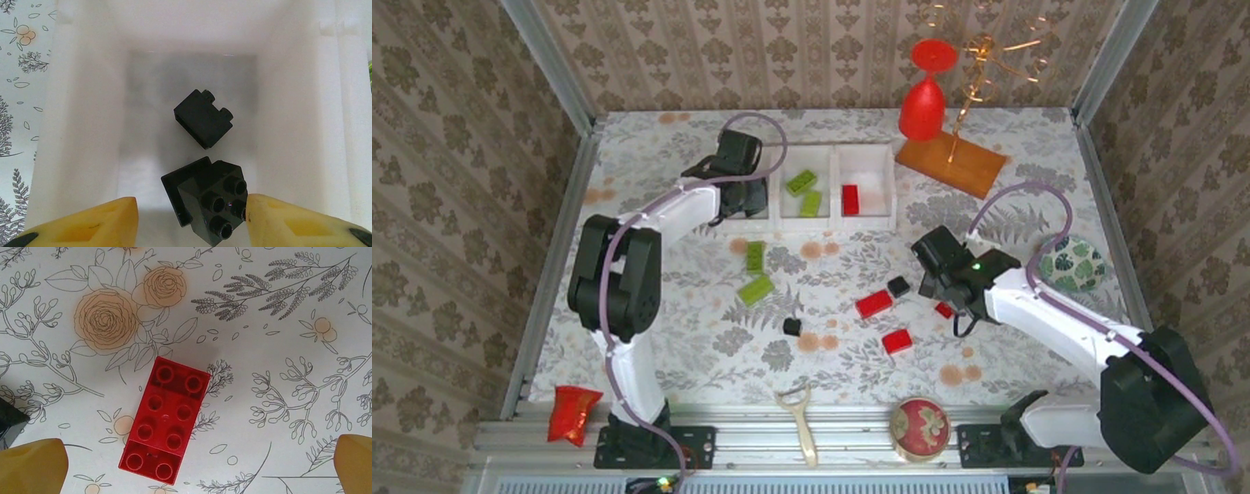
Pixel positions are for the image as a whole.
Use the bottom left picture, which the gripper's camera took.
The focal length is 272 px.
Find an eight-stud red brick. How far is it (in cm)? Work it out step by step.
Pixel: (165, 421)
Edges: (145, 476), (183, 365)
Apparent span = sqrt((183 - 145)**2 + (476 - 365)**2) = 117 px
True span ~ 6.2 cm
Depth = focal length * true span / apparent span = 272 * 6.2 / 117 = 14.4 cm
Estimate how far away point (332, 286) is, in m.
0.176
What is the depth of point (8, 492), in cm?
6.7
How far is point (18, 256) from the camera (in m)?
0.165
